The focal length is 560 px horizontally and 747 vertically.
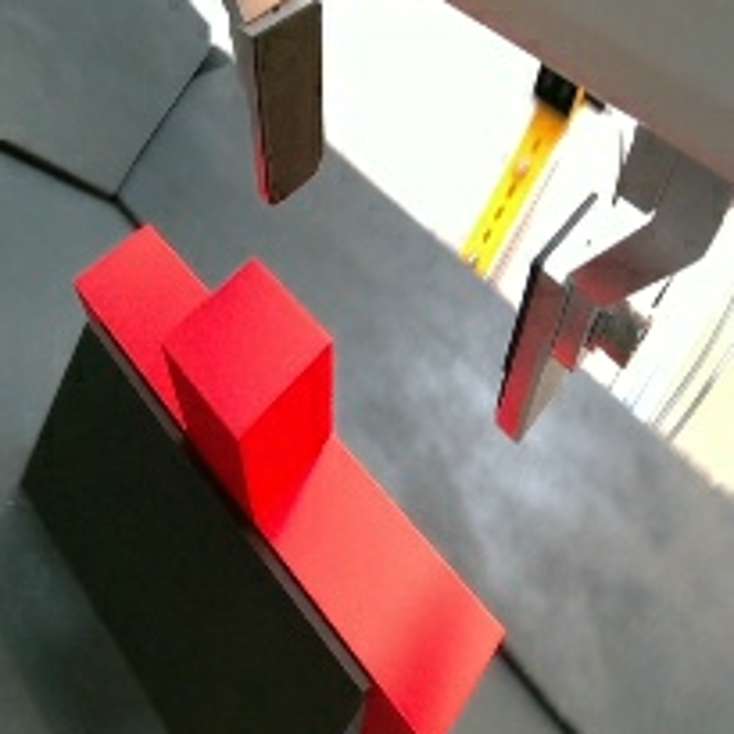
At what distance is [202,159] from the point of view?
0.534 meters

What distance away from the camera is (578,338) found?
0.349 feet

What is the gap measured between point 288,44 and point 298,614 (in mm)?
106

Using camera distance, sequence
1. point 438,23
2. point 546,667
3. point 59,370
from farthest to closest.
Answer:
1. point 438,23
2. point 546,667
3. point 59,370

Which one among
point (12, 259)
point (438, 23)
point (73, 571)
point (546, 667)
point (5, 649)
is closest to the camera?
point (5, 649)

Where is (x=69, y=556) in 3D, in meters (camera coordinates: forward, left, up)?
(0.170, 0.092, -0.044)

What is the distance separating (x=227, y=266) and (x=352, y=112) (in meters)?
1.319

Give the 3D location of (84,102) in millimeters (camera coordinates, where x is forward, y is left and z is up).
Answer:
(466, 236, 166)

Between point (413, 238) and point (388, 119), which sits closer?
point (413, 238)

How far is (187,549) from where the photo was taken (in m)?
0.153

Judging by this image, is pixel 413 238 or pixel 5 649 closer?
pixel 5 649

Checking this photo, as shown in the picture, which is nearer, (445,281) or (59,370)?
(59,370)

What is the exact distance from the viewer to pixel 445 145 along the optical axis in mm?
1636

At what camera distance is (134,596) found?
0.159m

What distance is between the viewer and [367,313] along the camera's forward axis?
46.0 cm

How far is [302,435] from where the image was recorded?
150 millimetres

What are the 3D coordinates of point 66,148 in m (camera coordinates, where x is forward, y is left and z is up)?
(0.446, 0.241, 0.132)

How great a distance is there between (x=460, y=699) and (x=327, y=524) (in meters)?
0.047

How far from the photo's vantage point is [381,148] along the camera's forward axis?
167.6 cm

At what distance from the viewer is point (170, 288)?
0.611 feet

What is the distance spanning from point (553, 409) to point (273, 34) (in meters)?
0.348

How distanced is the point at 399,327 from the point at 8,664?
13.76 inches

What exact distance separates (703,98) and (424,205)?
5.381ft
